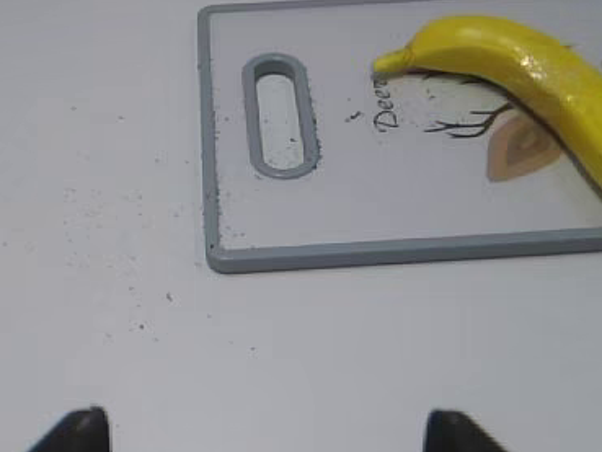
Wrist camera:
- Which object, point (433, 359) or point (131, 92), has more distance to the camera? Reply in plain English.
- Given point (433, 359) and point (131, 92), the farther one from the lens is point (131, 92).
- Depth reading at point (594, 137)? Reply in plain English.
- The depth of point (594, 137) is 44.4 cm.
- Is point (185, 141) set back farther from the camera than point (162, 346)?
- yes
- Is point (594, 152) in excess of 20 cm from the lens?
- yes
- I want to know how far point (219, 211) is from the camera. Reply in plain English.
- The camera is separated from point (219, 211) by 45.0 cm.
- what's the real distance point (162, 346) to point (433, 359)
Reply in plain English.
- The distance of point (162, 346) from point (433, 359) is about 13.3 cm.
